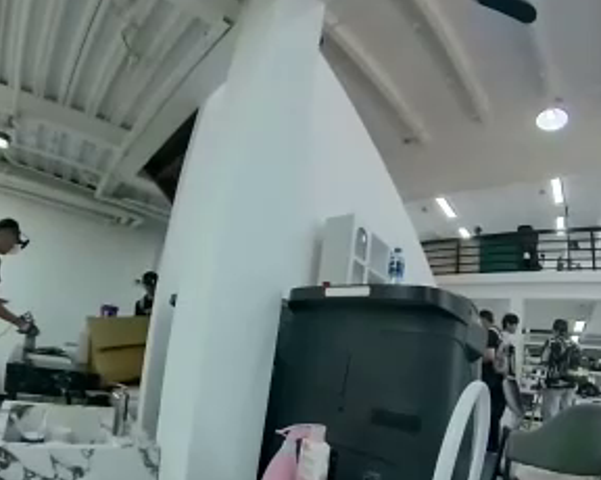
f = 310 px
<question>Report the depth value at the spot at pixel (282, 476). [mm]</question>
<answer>Its depth is about 511 millimetres.</answer>
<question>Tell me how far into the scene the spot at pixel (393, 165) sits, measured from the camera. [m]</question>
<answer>I'd say 7.917 metres.</answer>
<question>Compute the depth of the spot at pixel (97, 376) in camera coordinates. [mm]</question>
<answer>Around 1430 millimetres.</answer>
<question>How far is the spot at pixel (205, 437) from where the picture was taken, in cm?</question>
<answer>It's roughly 64.7 centimetres from the lens.</answer>
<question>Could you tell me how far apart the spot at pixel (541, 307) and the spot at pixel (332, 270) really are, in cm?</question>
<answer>Looks like 549.7 centimetres.</answer>
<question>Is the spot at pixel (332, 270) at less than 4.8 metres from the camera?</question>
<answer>yes</answer>
